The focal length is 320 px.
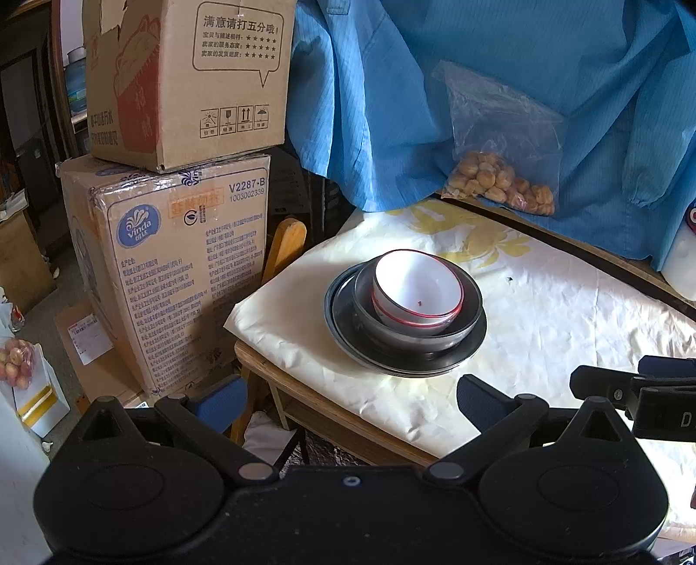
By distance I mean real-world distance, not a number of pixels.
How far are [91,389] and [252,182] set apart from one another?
382 mm

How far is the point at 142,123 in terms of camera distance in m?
0.222

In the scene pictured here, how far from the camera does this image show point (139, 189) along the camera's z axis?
23.3 centimetres

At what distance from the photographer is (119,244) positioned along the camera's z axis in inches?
9.29

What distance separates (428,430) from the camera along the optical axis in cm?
24.6

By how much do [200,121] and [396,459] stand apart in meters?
0.360

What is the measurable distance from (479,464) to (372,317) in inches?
8.44

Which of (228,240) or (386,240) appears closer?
(228,240)

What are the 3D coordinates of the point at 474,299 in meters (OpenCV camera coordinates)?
(0.119, 0.000, 0.298)

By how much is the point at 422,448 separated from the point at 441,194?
1.206 ft

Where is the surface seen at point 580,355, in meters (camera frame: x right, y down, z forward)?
(0.274, 0.067, 0.313)

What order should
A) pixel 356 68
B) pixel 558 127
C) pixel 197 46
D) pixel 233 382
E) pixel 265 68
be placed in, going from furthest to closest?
pixel 558 127
pixel 356 68
pixel 265 68
pixel 197 46
pixel 233 382

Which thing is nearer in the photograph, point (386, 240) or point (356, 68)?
point (356, 68)

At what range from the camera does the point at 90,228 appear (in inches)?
9.28

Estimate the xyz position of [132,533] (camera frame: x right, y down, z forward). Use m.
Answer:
(-0.037, 0.040, 0.034)

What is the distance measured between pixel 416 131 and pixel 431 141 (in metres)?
0.041

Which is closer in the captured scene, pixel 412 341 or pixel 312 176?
pixel 412 341

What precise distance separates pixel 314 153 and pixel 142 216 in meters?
0.209

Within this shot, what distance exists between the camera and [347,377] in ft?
0.932

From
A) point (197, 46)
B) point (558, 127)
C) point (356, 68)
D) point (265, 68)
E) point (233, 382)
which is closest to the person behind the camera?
point (233, 382)

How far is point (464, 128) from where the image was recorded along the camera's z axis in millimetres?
436

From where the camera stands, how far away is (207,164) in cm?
29.0

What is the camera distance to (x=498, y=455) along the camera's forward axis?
6.4 cm
